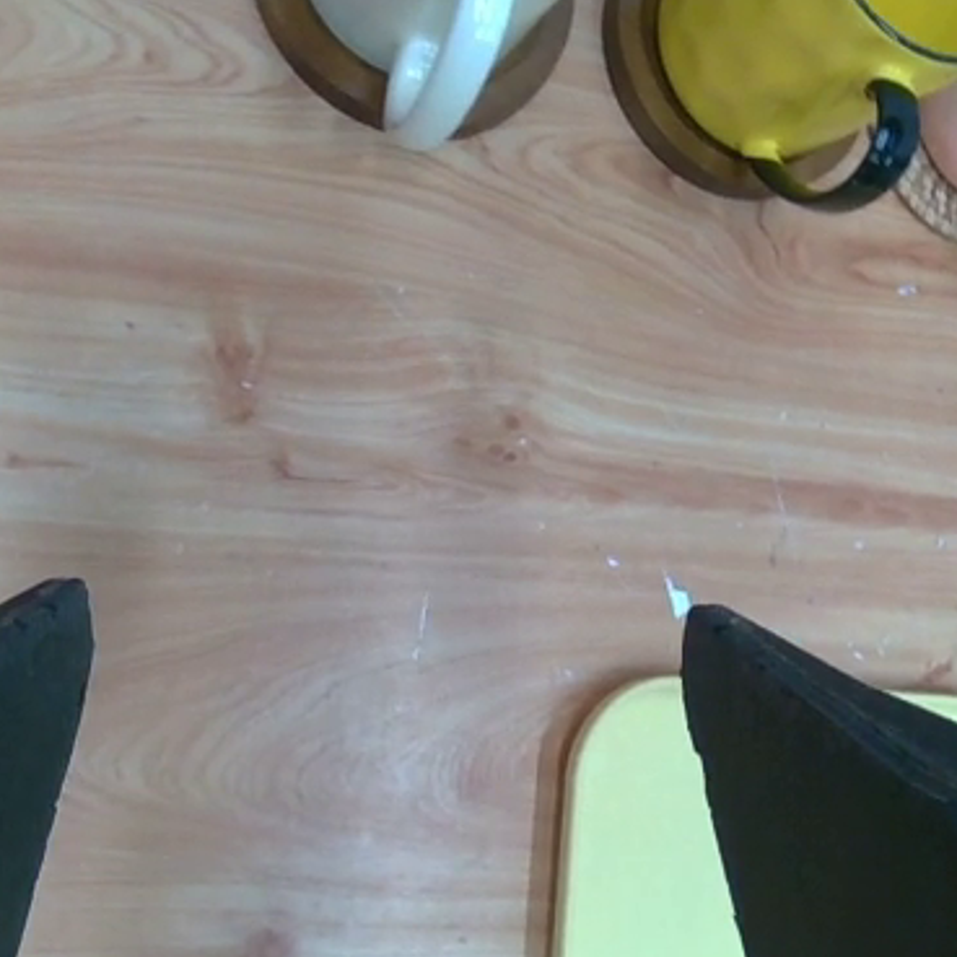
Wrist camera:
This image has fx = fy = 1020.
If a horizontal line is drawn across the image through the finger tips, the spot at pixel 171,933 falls below it.
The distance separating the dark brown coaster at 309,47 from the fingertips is 226 mm.
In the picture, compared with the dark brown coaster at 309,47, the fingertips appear lower.
